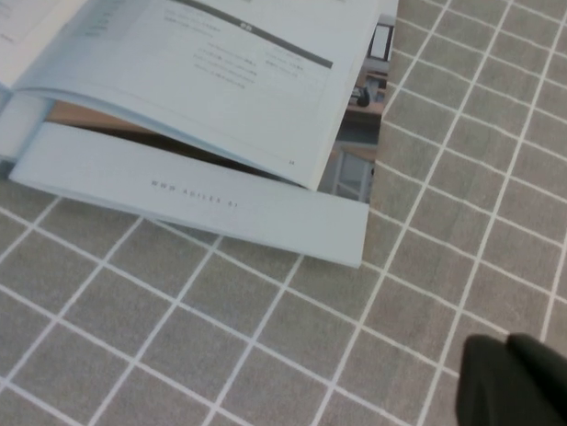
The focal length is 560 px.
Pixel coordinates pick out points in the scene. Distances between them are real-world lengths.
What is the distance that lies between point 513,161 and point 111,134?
275 millimetres

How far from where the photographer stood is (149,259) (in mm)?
324

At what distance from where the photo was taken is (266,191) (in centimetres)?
34.7

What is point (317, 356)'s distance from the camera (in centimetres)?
30.6

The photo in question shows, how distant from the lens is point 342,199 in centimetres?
35.4

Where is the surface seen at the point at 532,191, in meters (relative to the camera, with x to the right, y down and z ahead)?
(0.171, -0.014, 0.388)

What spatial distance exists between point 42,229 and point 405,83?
27.8cm

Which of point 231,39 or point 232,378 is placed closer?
point 232,378

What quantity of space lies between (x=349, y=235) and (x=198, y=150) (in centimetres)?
10.9

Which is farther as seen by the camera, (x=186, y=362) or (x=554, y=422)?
(x=186, y=362)

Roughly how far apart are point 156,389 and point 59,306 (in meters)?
0.071

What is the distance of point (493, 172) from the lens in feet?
1.290

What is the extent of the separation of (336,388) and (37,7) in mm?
329

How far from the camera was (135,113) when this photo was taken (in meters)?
0.349

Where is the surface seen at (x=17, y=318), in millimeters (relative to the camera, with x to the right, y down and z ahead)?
(-142, 56, 297)

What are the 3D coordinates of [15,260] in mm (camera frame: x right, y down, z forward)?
(-150, 27, 314)

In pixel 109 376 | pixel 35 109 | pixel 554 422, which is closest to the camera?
pixel 554 422

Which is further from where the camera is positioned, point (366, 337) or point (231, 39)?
point (231, 39)

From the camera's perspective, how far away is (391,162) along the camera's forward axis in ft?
1.269

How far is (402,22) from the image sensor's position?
0.468 metres

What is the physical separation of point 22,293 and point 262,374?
0.138 meters

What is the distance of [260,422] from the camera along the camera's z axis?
11.23 inches

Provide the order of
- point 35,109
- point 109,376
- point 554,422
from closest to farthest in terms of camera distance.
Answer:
point 554,422, point 109,376, point 35,109
